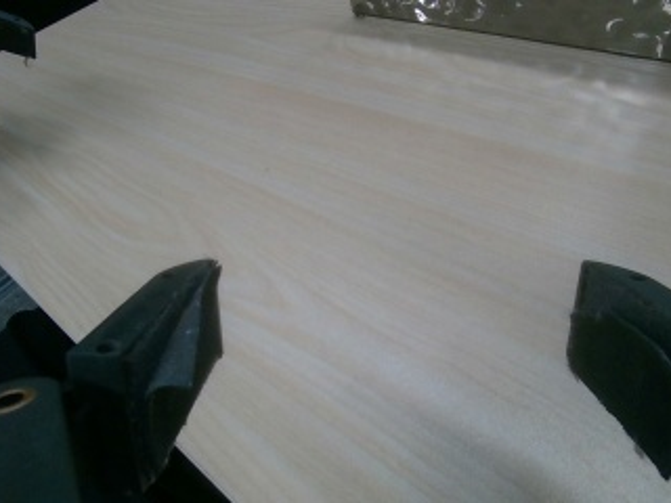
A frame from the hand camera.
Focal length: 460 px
Using depth, how far is the surface at <309, 478> from the surface at <489, 342>, in mm?
approx. 75 millimeters
I'd like the distance from the camera to the surface at <632, 426>. I need it in mm.
approx. 78 millimeters
Depth of the surface at <309, 478> from the viewer, in mm?
approx. 142 millimeters
